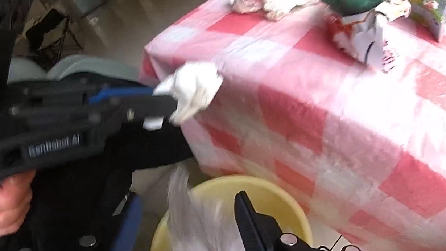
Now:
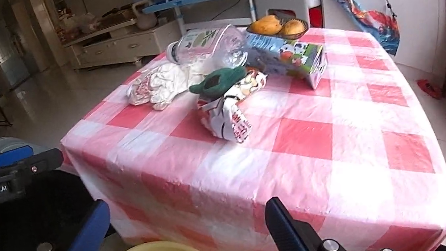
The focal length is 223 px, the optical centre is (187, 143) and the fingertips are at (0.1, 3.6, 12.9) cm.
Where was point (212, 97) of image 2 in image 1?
[349, 12]
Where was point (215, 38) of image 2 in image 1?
out of view
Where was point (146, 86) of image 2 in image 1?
out of view
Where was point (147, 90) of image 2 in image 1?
out of view
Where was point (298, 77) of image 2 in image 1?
[421, 24]
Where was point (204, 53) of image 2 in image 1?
out of view
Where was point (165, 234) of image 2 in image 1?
[252, 169]
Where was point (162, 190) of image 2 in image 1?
[284, 113]
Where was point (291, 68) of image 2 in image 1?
[418, 10]
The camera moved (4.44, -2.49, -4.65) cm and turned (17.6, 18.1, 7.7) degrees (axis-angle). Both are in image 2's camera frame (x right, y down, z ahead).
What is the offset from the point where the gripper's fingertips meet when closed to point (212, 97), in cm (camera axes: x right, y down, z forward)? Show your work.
Same point in image 1: (349, 12)
Lens distortion: too large to triangulate
Depth ~ 21.3 cm
Right of the camera = (x - centre x) * depth / focal length = (212 - 187) * 21.3 / 223 = 2.4 cm
Down from the camera = (y - centre y) * depth / focal length = (97 - 143) * 21.3 / 223 = -4.4 cm
Offset = (right, down, depth) - fingertips = (2.4, -4.4, 21.3) - (0.1, 3.6, 12.9) = (2.3, -8.0, 8.4) cm
Between the fingers? no
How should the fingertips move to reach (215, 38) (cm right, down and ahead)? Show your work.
Same point in image 1: out of view, so can't triangulate
Depth ~ 24.8 cm
Right of the camera ~ 3.4 cm
Down from the camera ~ -12.7 cm
Offset = (right, down, depth) - fingertips = (3.4, -12.7, 24.8) - (0.1, 3.6, 12.9) = (3.3, -16.3, 11.9) cm
Between the fingers? no
